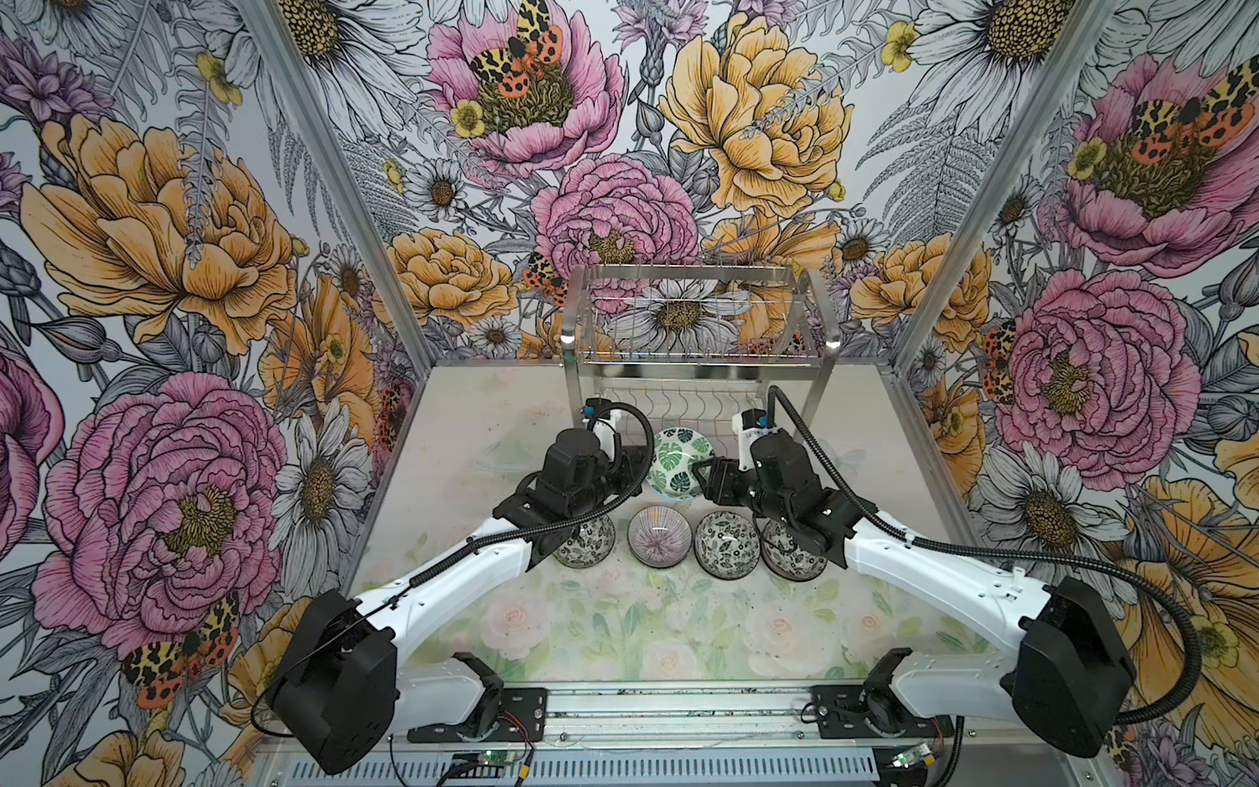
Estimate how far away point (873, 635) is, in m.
0.833
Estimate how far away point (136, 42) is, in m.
0.549
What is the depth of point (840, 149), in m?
0.892
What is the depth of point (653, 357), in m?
1.266
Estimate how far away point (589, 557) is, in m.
0.901
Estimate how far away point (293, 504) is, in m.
0.797
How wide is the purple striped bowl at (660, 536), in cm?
11.7
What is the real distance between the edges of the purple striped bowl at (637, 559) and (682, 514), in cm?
11.3
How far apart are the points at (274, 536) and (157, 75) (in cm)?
60.3
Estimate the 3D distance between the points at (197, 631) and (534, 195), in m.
0.832
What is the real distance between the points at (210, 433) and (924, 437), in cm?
131.9
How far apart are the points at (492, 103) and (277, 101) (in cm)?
31.6
